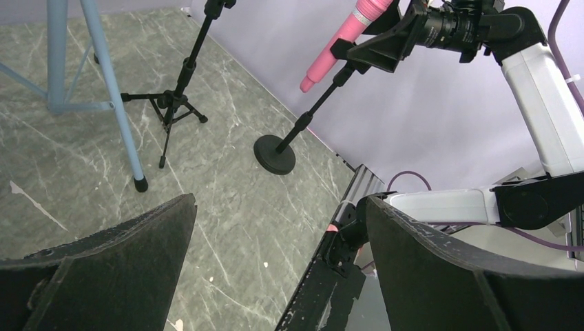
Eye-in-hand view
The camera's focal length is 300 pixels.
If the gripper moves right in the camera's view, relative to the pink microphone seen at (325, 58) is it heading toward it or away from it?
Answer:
toward it
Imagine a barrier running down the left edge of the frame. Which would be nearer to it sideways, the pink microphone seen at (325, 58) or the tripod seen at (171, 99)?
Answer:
the tripod
